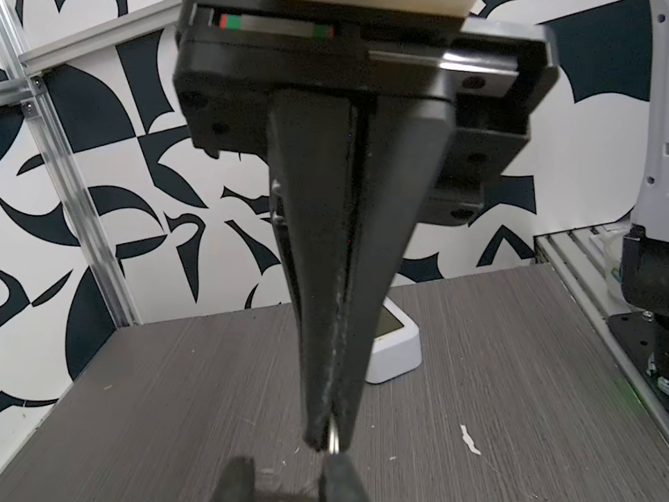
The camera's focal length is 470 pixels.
Query: Identify whichever of the spot at pixel (x=517, y=135) and the spot at pixel (x=53, y=5) lies farther from the camera.
Result: spot at pixel (x=53, y=5)
Query: For my depth test, please say which of the spot at pixel (x=520, y=181) and the spot at pixel (x=342, y=367) is the farther object.
Result: spot at pixel (x=520, y=181)
Query: Is the spot at pixel (x=527, y=36) more distant from the camera than 8 cm? Write 1 for yes and 0 for no.
Result: 1
Query: Looking at this photo, what's the depth of the spot at pixel (x=384, y=396)? In cm, please.
Result: 52.7
